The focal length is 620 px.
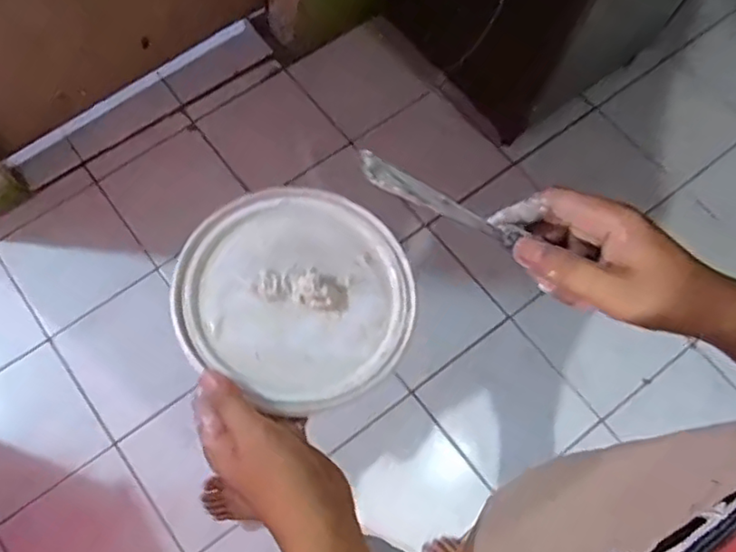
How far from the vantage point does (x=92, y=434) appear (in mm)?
1313

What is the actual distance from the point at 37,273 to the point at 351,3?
1.121 meters

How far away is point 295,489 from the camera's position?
0.365 m

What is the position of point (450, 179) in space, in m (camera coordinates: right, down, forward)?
(0.212, -0.261, 1.743)

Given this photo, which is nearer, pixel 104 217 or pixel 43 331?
pixel 43 331

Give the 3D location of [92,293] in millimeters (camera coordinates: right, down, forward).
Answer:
(-683, 42, 1464)

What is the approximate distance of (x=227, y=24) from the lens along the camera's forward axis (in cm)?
173.4

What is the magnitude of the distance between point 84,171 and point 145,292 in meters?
0.388

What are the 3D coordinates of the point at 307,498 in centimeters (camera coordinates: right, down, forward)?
(-3.7, 13.2, 36.3)

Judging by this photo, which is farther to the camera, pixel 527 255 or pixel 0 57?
pixel 0 57

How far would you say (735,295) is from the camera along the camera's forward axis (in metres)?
0.407

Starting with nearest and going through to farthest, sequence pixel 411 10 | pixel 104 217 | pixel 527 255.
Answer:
pixel 527 255
pixel 104 217
pixel 411 10

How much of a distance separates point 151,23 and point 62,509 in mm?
1222

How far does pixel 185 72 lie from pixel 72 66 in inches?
11.82

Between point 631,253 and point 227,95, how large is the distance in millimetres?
1487

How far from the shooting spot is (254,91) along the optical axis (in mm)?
1710

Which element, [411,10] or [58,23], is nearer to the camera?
[58,23]

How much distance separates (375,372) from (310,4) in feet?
5.164

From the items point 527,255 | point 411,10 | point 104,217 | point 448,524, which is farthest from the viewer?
point 411,10

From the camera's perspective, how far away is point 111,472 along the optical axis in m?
1.292

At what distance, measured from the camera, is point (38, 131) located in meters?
1.567

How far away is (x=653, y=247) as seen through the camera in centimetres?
40.1

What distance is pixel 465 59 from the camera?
1924 millimetres
